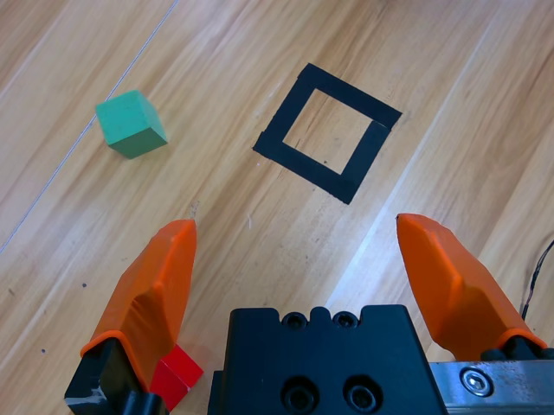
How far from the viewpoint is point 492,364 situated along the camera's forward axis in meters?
0.072

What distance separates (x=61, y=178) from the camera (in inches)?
12.91

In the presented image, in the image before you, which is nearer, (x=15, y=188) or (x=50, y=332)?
(x=50, y=332)

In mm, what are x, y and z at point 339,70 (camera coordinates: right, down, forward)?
(61, -135, 327)

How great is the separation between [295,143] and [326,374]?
0.269 meters

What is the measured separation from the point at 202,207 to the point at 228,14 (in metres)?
0.200

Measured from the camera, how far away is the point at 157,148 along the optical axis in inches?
12.84

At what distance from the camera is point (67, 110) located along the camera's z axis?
339 mm

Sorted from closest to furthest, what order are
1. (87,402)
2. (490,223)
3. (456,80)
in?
(87,402) < (490,223) < (456,80)

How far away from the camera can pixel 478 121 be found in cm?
31.1

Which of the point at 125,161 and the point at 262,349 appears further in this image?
the point at 125,161

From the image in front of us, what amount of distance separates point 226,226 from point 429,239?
0.222 meters

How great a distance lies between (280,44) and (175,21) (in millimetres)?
112

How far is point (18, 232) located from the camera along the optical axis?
0.323 meters

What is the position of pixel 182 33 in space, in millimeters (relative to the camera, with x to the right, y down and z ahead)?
(-95, -180, 343)

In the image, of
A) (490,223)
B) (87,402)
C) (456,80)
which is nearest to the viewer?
(87,402)

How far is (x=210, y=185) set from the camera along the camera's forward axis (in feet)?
1.042

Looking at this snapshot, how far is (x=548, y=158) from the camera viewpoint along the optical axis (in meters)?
0.302

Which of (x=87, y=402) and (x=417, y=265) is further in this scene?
(x=417, y=265)

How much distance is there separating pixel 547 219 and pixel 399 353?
1.009 feet

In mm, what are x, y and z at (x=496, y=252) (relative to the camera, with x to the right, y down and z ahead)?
(191, 37, 292)

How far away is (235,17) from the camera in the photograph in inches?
13.46

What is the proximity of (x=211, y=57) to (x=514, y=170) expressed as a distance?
30.3 centimetres
